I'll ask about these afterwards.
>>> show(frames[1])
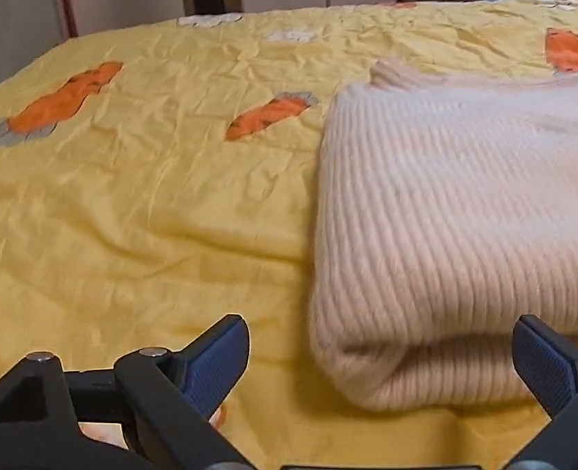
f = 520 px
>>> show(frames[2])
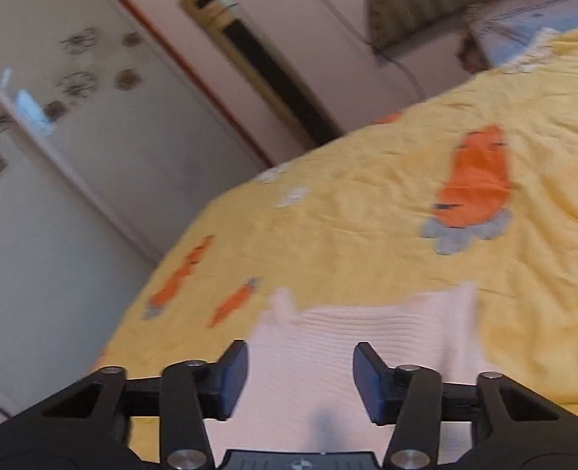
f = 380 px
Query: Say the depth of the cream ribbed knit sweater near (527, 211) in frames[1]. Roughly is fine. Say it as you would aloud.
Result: Nineteen centimetres.
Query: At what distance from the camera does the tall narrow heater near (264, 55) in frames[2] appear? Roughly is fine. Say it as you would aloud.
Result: Ninety-seven centimetres.
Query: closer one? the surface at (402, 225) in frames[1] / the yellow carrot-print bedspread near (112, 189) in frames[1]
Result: The surface at (402, 225) in frames[1].
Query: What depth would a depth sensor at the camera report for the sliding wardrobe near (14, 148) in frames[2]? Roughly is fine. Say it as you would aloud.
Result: Ninety-four centimetres.
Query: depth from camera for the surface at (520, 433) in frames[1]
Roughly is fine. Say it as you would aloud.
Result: Seventeen centimetres.
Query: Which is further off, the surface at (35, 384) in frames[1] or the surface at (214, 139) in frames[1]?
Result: The surface at (214, 139) in frames[1].
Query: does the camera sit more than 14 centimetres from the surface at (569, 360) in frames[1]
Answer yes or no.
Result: No.
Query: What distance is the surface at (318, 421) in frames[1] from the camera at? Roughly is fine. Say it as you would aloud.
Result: Nineteen centimetres.
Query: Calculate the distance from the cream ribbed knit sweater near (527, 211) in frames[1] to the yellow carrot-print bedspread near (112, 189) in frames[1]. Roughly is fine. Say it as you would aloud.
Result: Twenty-seven centimetres.
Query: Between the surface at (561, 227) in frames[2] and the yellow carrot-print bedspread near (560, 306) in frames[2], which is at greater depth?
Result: The surface at (561, 227) in frames[2].
